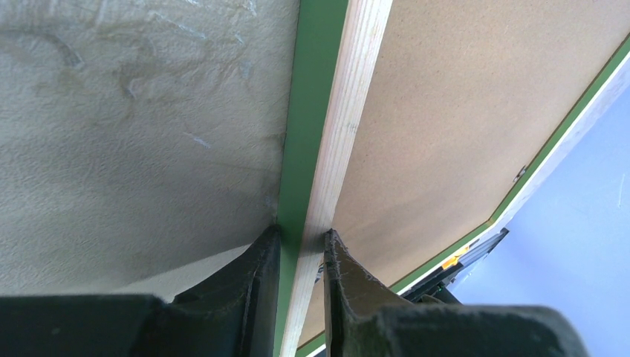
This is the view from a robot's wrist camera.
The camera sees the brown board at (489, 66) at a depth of 6 in.
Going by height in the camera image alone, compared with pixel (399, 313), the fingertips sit higher.
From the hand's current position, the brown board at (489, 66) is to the right.
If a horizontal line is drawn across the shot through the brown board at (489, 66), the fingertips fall below it.
